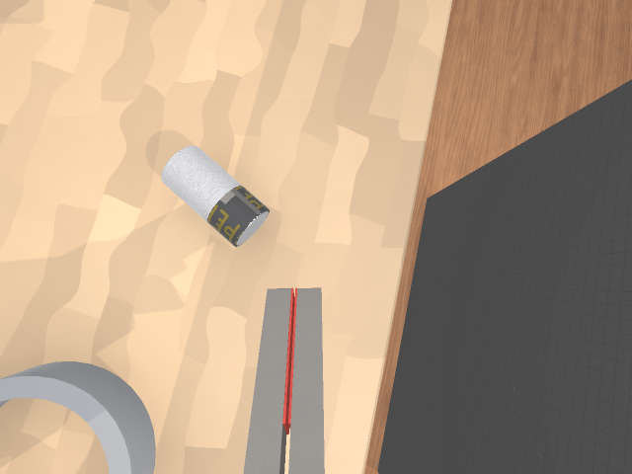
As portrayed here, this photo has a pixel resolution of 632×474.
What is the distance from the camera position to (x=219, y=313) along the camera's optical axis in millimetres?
167

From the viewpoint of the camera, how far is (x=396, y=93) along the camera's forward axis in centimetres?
19.3

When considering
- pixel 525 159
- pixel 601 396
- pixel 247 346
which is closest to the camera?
pixel 247 346

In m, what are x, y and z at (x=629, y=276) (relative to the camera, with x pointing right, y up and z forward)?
(0.400, -0.051, 0.397)

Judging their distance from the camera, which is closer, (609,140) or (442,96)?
(609,140)

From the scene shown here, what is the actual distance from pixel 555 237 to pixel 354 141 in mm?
515

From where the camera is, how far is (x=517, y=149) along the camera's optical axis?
68.4 cm

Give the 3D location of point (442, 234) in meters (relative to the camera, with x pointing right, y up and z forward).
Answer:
(0.385, 0.007, 0.945)

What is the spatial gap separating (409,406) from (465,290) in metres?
0.396

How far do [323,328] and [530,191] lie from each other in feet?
2.050

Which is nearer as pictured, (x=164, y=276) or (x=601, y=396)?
(x=164, y=276)

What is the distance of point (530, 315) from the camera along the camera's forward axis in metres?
0.539

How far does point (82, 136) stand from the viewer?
0.568ft

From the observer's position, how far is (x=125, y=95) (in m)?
0.178

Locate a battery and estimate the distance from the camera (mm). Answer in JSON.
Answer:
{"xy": [214, 195], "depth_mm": 149}

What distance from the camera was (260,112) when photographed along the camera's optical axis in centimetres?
18.4

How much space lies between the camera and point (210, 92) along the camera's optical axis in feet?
0.599

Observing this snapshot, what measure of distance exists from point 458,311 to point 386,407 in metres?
0.484
